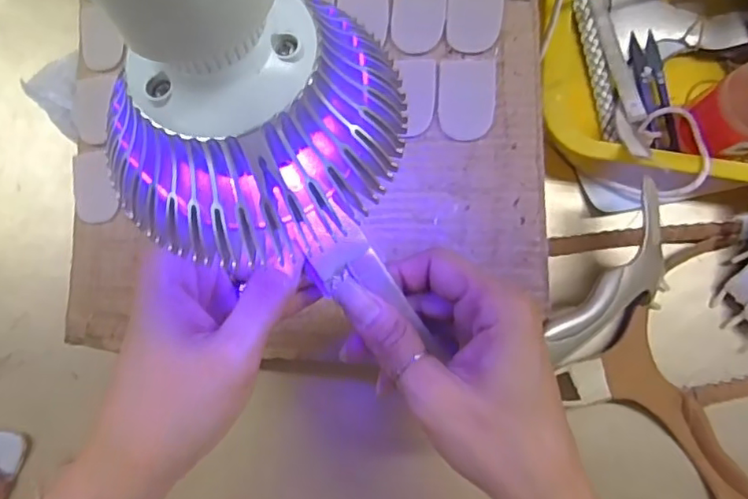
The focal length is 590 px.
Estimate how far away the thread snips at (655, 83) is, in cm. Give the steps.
Edge pixels: (634, 34), (672, 150)
Actual span ≈ 9.1 cm
Apparent span = sqrt((672 - 634)^2 + (150 - 34)^2) = 122 px
Depth = focal length * actual span / apparent span = 590 * 9.1 / 122 = 44.0 cm
